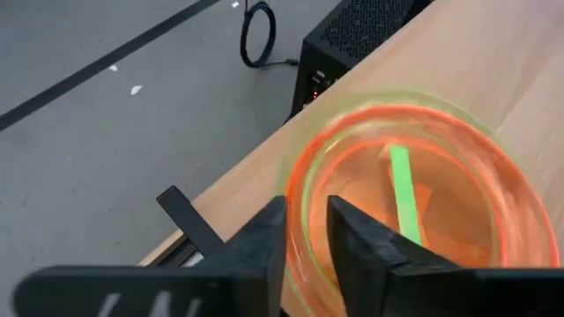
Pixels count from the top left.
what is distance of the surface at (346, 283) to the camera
86 mm

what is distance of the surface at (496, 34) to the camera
210 mm

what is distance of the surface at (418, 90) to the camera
189 mm

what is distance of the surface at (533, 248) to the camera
158 mm

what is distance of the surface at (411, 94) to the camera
186 mm

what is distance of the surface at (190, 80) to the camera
1165 mm

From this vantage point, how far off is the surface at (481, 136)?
167 mm

